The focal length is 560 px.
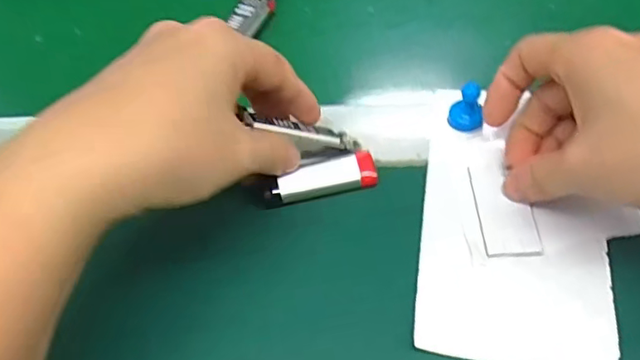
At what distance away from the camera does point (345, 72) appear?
0.938 meters

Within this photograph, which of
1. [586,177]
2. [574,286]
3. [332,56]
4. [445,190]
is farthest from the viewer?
[332,56]

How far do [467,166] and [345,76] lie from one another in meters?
0.687

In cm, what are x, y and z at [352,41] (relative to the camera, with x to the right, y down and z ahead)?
(5.3, -22.5, 91.0)

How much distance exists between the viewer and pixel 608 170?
0.666 feet

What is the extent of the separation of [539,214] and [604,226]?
28 mm

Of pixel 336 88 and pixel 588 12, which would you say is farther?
pixel 336 88

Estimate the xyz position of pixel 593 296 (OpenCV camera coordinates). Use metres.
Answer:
(0.115, 0.049, 0.236)

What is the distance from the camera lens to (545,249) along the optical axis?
9.89 inches

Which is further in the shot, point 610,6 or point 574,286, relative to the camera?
point 610,6

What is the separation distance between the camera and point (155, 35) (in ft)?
0.715

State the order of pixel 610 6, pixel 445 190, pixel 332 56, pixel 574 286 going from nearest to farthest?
pixel 574 286 < pixel 445 190 < pixel 610 6 < pixel 332 56

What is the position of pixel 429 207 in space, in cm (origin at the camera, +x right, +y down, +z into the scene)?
(5.2, 1.3, 26.6)

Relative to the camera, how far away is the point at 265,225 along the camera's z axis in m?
0.270

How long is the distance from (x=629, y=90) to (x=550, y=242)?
0.082 meters

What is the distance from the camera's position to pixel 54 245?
16.1cm

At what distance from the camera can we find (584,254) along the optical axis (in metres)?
0.247

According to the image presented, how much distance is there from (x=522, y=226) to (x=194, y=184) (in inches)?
5.95

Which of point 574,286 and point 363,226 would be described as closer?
point 574,286

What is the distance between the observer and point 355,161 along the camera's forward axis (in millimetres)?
272

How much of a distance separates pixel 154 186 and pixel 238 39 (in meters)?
0.073

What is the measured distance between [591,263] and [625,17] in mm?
694

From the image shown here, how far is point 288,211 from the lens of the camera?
27.4 cm
